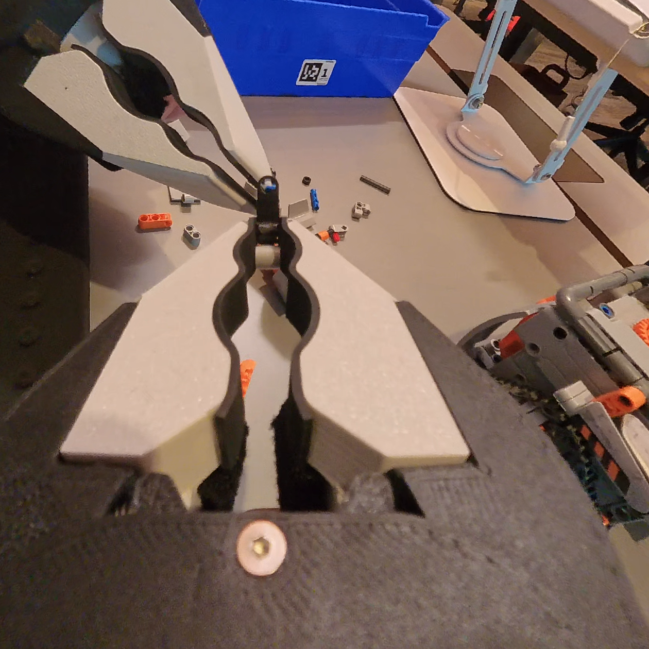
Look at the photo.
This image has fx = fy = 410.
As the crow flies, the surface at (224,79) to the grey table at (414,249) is 25.6cm.
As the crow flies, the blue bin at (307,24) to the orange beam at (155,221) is 24.8cm.
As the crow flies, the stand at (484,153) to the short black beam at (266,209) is 42.7cm.
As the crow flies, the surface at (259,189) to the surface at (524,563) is 11.8cm.
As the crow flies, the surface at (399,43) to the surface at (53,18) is 39.9cm.
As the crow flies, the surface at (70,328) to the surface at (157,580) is 19.5cm.
